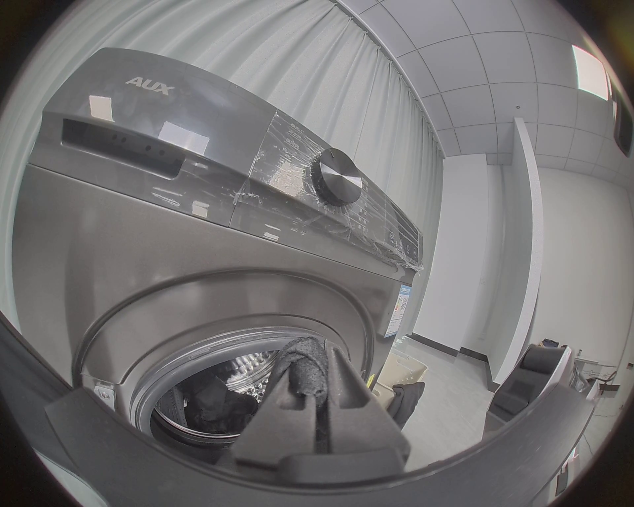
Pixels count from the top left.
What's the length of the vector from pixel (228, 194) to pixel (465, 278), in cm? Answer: My estimate is 258.7 cm.
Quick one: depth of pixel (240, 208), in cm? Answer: It's about 11.9 cm away.
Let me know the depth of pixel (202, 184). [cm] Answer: The camera is 9.9 cm from pixel (202, 184).
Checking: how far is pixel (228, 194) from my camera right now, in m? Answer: 0.111 m.
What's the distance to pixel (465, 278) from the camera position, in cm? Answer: It's roughly 176.2 cm from the lens.
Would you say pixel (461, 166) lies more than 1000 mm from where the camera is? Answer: yep
